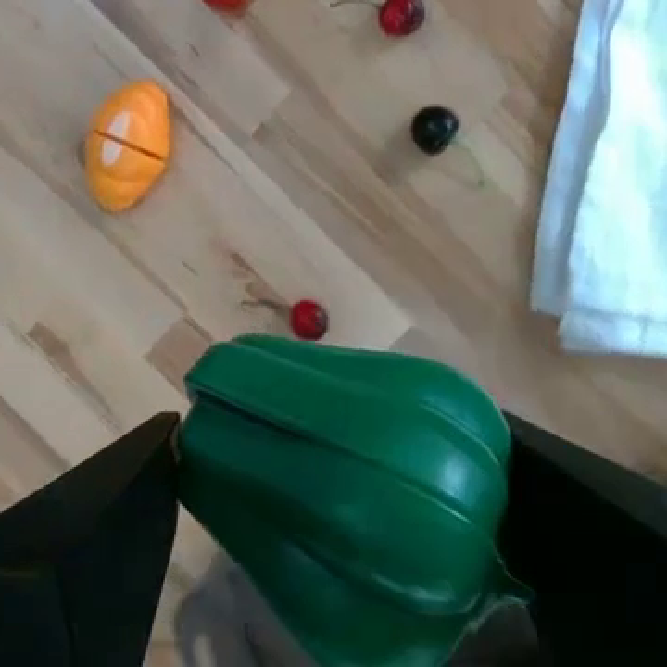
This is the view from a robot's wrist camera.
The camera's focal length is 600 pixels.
TCP-closest the red cherry @ (310, 315) or the glossy green toy pepper @ (347, 441):
glossy green toy pepper
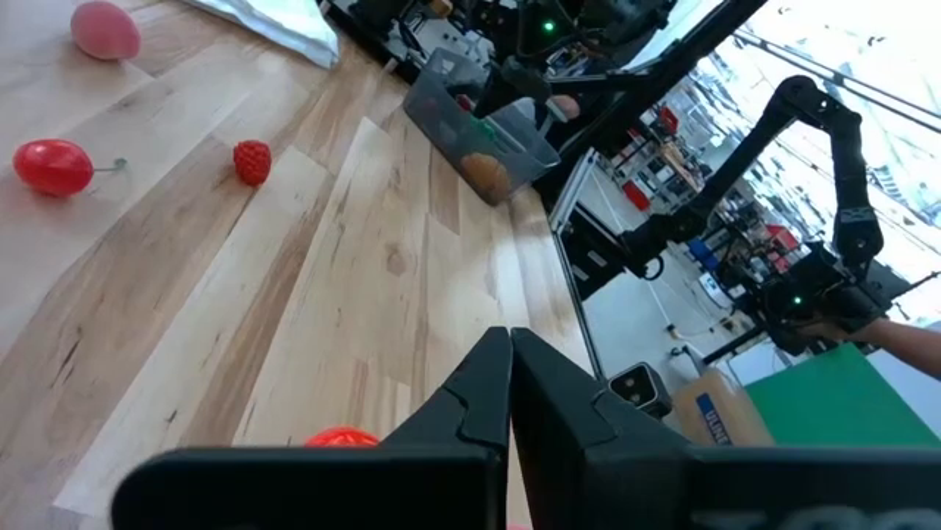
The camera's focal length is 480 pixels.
TCP-closest the red berry @ (250, 153) or the red cherry @ (53, 168):
red cherry
